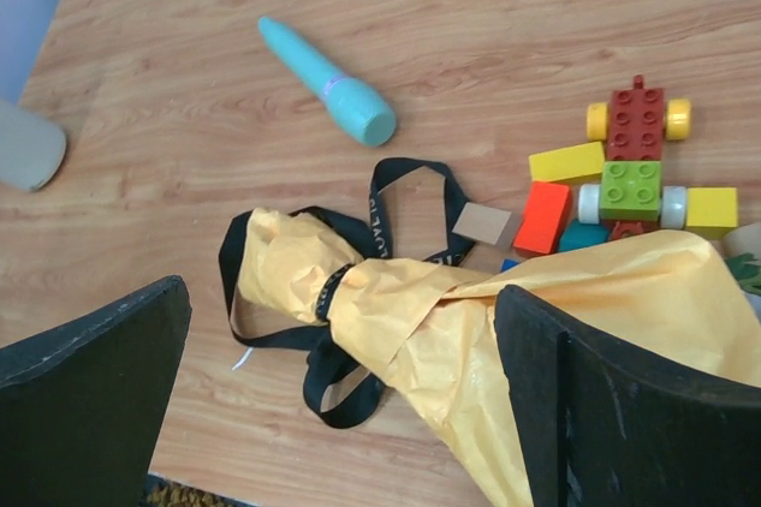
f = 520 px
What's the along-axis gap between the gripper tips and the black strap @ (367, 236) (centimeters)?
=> Something like 18.1 cm.
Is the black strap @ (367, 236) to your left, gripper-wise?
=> no
